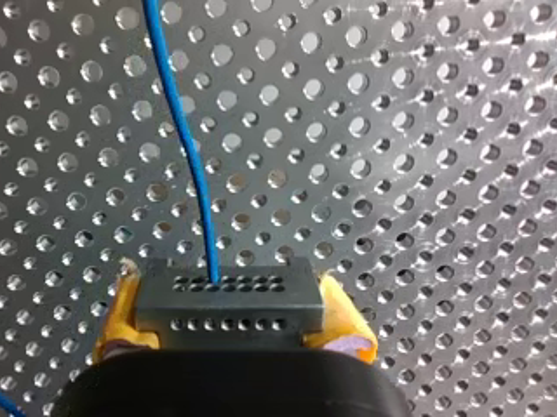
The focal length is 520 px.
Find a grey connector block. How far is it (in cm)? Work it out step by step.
Pixel: (255, 311)
Endpoints: (136, 304), (322, 304)
Span in the image = 322 - 136 = 186 px
Real span ≈ 4.1 cm
Distance = focal length × real span / span in the image = 520 × 4.1 / 186 = 11.5 cm
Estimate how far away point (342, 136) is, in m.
0.248
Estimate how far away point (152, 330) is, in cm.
11.7
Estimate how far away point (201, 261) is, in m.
0.272
